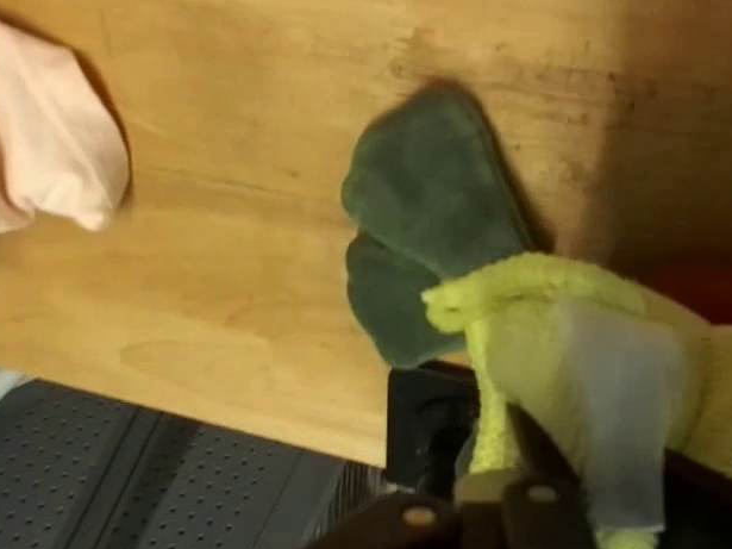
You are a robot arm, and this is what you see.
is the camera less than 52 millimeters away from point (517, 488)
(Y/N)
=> N.
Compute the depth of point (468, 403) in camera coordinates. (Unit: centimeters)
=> Approximately 36.4 centimeters.
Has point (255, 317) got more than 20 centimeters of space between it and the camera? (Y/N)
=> Y.
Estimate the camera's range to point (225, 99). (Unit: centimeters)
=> Approximately 33.1 centimeters.
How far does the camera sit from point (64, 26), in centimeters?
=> Approximately 33.7 centimeters.
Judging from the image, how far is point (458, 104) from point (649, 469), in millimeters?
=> Approximately 178 millimeters.
